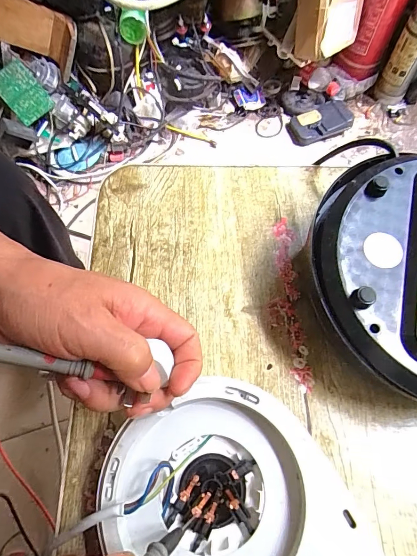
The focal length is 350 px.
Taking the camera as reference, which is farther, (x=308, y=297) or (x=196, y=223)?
(x=196, y=223)

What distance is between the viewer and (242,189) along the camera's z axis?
15.04 inches

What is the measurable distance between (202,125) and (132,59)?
0.246 meters

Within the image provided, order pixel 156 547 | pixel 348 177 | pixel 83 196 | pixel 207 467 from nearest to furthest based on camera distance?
pixel 156 547, pixel 207 467, pixel 348 177, pixel 83 196

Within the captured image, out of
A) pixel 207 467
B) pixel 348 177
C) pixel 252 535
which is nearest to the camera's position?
pixel 252 535

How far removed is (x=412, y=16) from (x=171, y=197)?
1020mm

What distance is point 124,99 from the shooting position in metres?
1.012

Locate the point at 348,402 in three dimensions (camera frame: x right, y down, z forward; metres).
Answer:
(0.116, 0.104, 0.282)

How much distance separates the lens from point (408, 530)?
242 mm

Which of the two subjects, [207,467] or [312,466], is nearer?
[312,466]

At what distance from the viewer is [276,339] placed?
305 mm

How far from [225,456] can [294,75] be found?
1.145 m

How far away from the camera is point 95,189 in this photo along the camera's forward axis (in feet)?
3.165

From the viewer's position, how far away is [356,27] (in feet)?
3.153

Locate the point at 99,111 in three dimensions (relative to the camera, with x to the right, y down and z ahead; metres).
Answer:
(-0.286, -0.434, 0.952)

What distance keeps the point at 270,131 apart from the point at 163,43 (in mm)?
394

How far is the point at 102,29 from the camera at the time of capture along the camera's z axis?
929 mm

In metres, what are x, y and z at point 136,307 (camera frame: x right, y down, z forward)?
(-0.044, 0.019, 0.217)

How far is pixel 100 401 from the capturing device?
213 mm

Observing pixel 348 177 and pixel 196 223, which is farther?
pixel 196 223

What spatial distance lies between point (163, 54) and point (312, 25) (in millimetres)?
418

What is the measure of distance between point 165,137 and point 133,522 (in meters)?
1.004

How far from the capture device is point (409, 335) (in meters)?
0.244
